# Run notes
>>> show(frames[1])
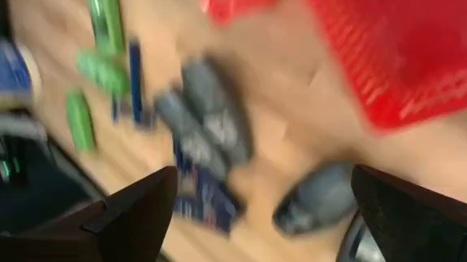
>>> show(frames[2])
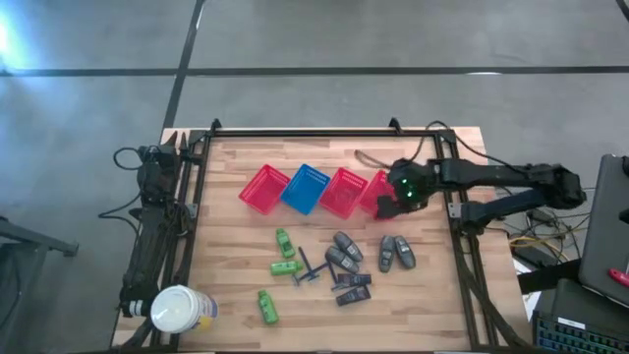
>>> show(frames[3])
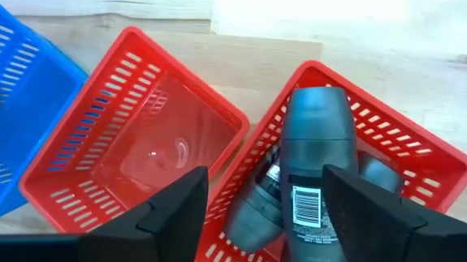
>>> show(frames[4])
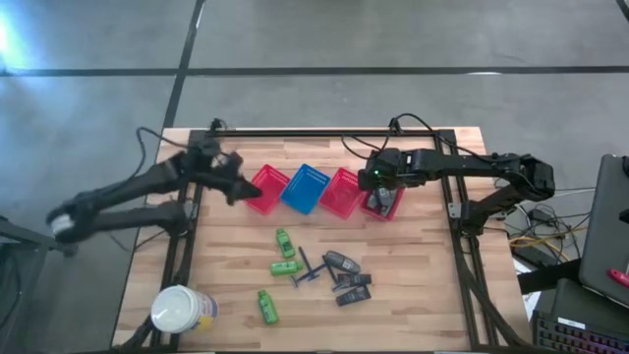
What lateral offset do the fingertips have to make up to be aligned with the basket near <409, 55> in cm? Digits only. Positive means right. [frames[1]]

+9.4

